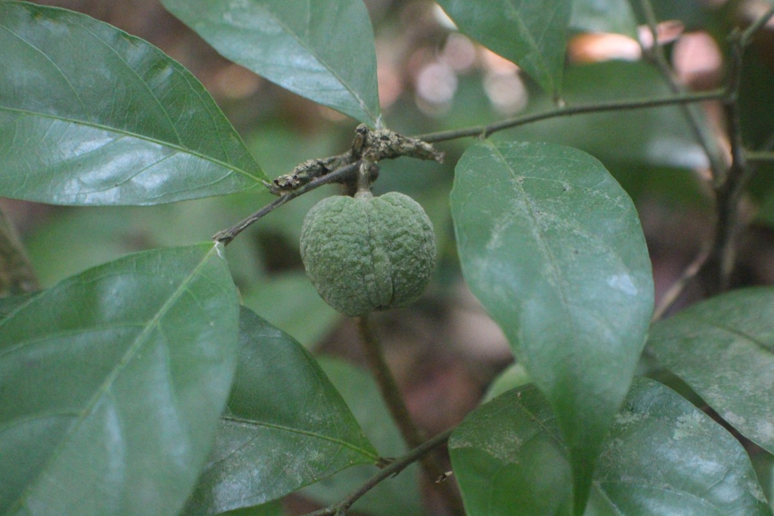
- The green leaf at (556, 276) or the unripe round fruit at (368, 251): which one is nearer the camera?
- The green leaf sits closer.
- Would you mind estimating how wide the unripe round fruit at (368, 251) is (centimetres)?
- 3.1 cm or so.
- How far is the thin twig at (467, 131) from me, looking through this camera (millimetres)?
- That's 226 mm.
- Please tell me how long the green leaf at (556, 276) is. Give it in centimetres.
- 7.3 cm end to end.
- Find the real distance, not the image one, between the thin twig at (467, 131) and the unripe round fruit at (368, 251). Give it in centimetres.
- ~4.5 cm
